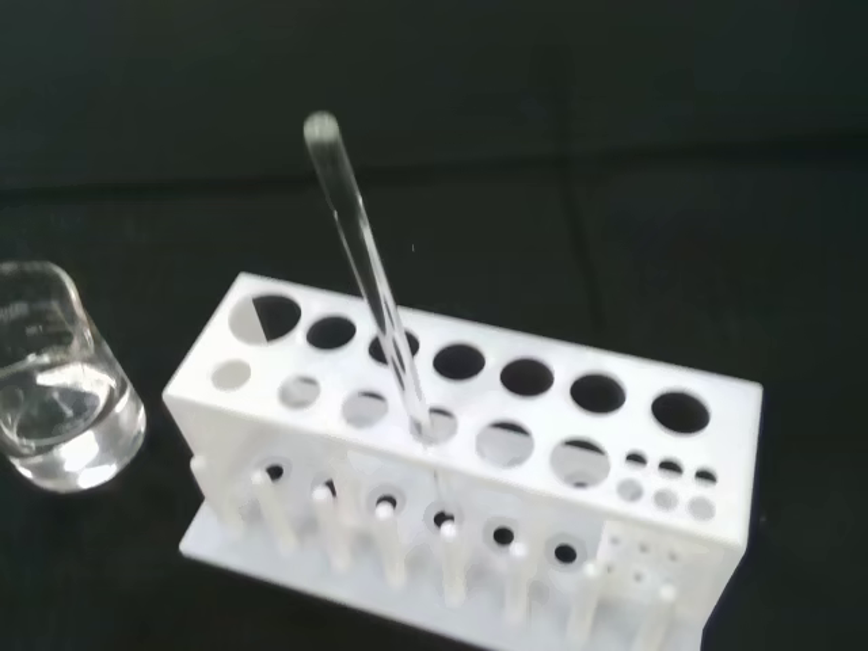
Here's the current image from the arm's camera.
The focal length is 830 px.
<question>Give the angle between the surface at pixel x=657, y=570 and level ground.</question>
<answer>Roughly 5°</answer>
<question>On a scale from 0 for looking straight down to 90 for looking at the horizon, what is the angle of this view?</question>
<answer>Roughly 40°</answer>
